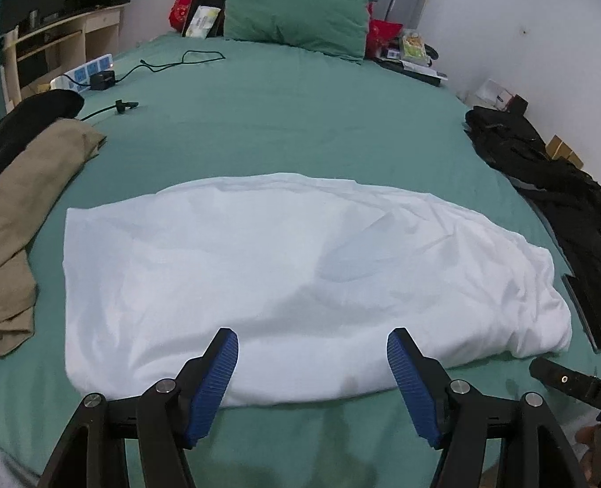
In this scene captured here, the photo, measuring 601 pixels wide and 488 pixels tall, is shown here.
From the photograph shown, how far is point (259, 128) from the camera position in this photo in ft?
1.208

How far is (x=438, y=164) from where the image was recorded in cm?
42.7

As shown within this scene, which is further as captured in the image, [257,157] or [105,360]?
[257,157]

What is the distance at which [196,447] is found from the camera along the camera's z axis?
119 millimetres

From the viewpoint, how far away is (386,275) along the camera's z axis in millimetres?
199

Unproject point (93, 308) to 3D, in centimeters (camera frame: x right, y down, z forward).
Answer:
(-14.3, 4.1, 14.5)

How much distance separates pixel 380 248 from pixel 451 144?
484 mm

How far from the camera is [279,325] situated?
16.6 cm

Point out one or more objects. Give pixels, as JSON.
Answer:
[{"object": "white power strip", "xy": [79, 73]}, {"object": "black garment", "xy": [9, 133]}]

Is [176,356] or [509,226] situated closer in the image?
[176,356]

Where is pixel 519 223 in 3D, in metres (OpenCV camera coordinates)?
(0.393, -0.044, 0.379)

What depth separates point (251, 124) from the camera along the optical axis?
1.230 ft

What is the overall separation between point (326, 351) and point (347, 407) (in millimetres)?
42

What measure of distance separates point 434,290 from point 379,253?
5.3 cm

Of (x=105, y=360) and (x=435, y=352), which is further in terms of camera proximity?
(x=435, y=352)

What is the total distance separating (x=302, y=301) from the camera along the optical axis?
17.3 cm

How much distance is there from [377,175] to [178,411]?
1.124ft

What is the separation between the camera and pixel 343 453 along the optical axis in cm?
13.1
